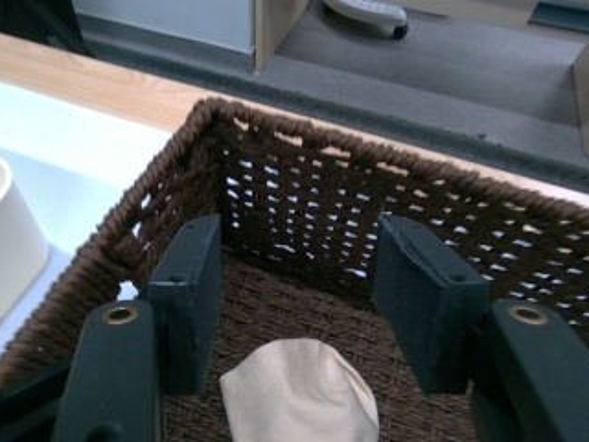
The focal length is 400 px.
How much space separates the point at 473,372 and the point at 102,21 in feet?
6.03

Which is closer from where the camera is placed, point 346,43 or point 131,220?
point 131,220

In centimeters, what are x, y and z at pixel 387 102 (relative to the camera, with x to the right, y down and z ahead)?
(32.1, -41.4, 141.7)

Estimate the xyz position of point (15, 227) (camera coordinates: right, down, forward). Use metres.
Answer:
(-0.164, 0.004, 0.222)

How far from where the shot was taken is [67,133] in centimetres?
34.9

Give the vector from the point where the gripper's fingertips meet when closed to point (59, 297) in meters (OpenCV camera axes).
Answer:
(-0.079, 0.019, 0.014)

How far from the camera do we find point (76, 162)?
12.90 inches

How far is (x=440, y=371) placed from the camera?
76mm

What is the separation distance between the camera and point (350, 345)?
9.65 inches

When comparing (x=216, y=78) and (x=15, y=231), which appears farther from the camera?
(x=216, y=78)

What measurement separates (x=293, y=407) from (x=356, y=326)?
77 mm

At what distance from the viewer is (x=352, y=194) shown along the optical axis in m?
0.21

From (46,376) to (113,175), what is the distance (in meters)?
0.29

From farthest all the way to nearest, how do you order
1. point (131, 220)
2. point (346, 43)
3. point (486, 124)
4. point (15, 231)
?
point (346, 43), point (486, 124), point (15, 231), point (131, 220)

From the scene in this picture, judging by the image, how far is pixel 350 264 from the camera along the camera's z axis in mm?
264

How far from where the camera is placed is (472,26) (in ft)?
5.86

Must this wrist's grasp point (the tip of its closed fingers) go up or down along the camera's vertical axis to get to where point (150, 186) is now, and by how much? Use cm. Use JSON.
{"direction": "up", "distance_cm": 2.1}

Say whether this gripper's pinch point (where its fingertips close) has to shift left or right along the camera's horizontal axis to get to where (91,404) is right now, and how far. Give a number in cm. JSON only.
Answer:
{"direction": "left", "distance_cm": 2.7}

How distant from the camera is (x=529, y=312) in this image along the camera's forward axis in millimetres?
70

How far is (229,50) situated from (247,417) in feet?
4.79

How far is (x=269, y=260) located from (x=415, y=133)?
117.4 centimetres

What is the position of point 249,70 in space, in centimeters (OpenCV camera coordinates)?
(-16.8, -55.5, 146.9)

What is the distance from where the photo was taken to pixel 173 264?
0.255 ft

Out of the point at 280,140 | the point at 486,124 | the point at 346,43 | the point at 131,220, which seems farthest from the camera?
the point at 346,43

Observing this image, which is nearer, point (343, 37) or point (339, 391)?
point (339, 391)

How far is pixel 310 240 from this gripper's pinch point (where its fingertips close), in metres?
0.14

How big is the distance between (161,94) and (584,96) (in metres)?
1.60
